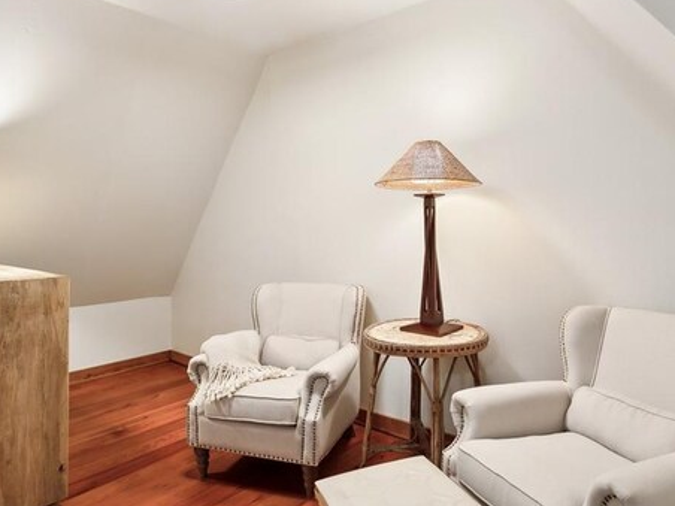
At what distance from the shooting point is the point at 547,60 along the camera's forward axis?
80.5 inches

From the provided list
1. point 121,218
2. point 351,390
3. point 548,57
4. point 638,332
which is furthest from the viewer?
point 121,218

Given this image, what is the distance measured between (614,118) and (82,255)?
3403mm

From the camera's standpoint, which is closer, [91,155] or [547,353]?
[547,353]

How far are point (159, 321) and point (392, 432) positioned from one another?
2441 mm

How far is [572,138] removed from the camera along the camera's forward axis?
6.56 ft

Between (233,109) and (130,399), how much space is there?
2.13 meters

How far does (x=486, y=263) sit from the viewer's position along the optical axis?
2.31m

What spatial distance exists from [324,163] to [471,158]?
3.24 feet

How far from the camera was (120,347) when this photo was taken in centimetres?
393

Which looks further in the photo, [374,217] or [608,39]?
[374,217]

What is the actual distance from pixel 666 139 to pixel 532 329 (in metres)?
0.98

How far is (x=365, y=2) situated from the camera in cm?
245

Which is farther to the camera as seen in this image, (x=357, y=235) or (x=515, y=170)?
(x=357, y=235)

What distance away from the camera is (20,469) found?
1.99 meters

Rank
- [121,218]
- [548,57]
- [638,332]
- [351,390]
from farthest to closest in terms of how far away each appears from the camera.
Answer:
[121,218], [351,390], [548,57], [638,332]

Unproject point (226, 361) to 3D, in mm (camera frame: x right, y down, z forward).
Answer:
(-534, 525, 2341)

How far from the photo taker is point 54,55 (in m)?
2.45

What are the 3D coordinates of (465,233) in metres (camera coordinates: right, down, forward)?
(0.67, -0.10, 2.39)

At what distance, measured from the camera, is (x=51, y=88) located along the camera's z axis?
255 cm

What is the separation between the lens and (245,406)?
215 centimetres

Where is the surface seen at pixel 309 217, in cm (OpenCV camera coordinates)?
(-18, -24, 308)

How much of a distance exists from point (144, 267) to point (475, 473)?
3.13m
